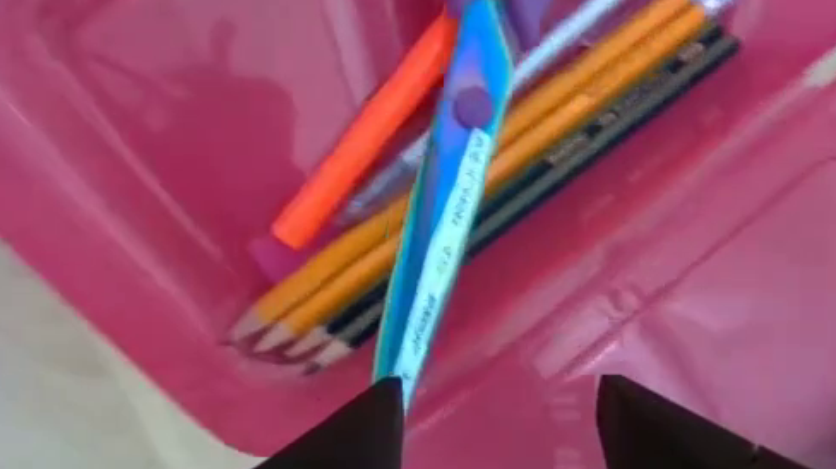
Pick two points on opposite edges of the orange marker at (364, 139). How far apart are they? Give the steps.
Real size ≈ 7.1 cm
Opposite edges: (284, 241), (456, 23)
Size in the image = √((456 − 284)² + (241 − 23)²) = 278 px
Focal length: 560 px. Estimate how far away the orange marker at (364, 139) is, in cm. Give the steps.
Distance from the camera = focal length × real size ÷ size in the image = 560 × 7.1 ÷ 278 = 14.3 cm
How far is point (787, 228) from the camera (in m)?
0.17
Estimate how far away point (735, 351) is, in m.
0.17
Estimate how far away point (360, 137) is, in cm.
14.4
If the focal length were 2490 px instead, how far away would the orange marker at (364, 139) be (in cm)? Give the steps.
Distance from the camera = focal length × real size ÷ size in the image = 2490 × 7.1 ÷ 278 = 63.6 cm
